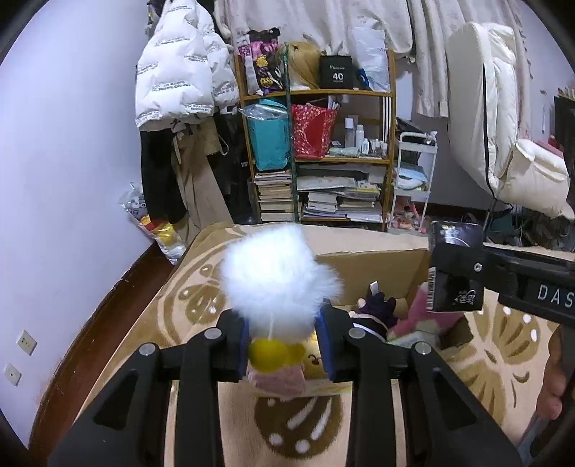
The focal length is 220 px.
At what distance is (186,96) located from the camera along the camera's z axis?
0.572 metres

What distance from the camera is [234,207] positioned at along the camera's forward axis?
45.34 inches

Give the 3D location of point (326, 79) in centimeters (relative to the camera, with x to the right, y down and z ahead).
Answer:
(18.1, -66.6, 77.3)

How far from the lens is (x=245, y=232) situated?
548mm

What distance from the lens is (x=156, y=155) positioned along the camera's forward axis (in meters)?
0.783

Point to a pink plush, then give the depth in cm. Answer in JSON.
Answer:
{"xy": [417, 316], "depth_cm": 19.9}

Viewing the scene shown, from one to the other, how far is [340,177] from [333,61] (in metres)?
0.571

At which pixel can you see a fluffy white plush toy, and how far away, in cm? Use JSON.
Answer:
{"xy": [274, 276], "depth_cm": 8.3}

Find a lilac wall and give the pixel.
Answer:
(64, 161)

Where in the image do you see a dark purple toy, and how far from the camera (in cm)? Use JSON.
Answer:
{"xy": [377, 305], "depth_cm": 27.2}

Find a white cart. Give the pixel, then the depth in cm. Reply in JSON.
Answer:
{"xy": [413, 179], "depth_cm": 90.6}

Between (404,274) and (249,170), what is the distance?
96.6 centimetres

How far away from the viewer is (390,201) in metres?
1.020

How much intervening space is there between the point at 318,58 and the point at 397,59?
479mm

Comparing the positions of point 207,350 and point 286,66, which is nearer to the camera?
point 207,350

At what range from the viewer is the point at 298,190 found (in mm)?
1055

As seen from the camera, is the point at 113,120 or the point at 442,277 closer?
the point at 442,277

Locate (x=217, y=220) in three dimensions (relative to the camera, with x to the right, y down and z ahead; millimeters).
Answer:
(-334, -72, 1083)

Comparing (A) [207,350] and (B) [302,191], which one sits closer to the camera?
(A) [207,350]

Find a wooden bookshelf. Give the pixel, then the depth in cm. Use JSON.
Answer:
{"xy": [341, 160], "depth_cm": 94.7}

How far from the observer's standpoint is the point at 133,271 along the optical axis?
98.2cm

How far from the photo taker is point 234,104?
808mm

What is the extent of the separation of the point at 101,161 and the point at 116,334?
0.826m
